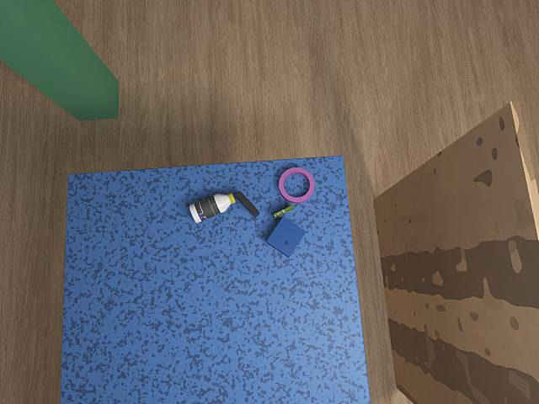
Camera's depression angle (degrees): 79
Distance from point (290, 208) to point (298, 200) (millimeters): 38
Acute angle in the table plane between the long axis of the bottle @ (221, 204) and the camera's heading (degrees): 70
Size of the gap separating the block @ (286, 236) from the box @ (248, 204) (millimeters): 62
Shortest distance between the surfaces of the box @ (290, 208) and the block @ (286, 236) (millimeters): 9
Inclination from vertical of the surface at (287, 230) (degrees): 90
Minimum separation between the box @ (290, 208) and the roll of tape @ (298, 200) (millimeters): 11
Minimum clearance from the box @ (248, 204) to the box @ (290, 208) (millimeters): 40
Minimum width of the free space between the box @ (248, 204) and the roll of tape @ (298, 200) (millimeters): 83
